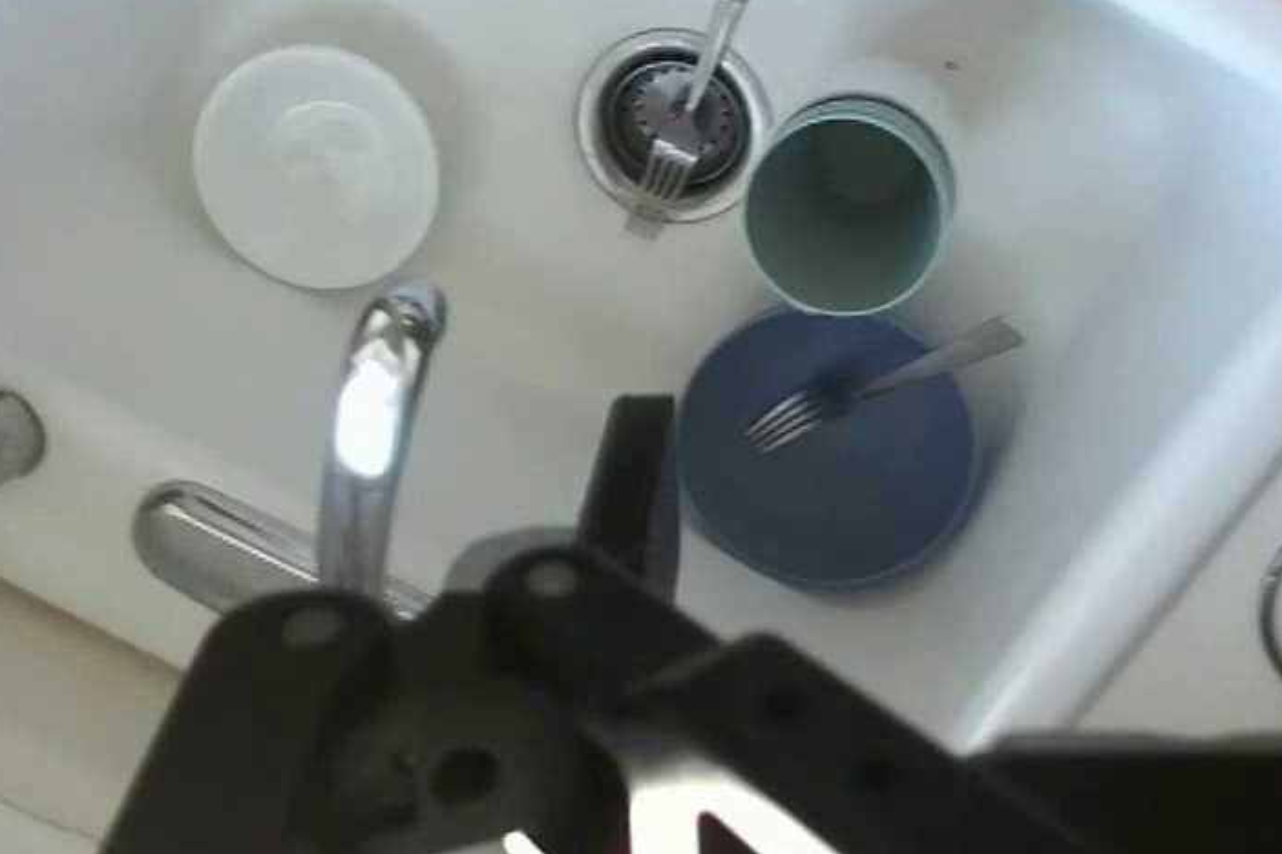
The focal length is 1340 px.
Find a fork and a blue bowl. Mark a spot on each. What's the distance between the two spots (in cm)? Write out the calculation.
Fork: at (815, 407), depth ≈ 76.4 cm
Blue bowl: at (839, 508), depth ≈ 77.0 cm
Gap in the image plane ≈ 6.0 cm
Depth gap = 77.0 - 76.4 = 0.6 cm
Straight-line distance = sqrt(gap in the image plane^2 + depth gap^2) = sqrt(6.0^2 + 0.6^2) = 6.0 cm
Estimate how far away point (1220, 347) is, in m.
0.590
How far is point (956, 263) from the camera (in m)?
0.758
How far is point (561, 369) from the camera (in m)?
0.820
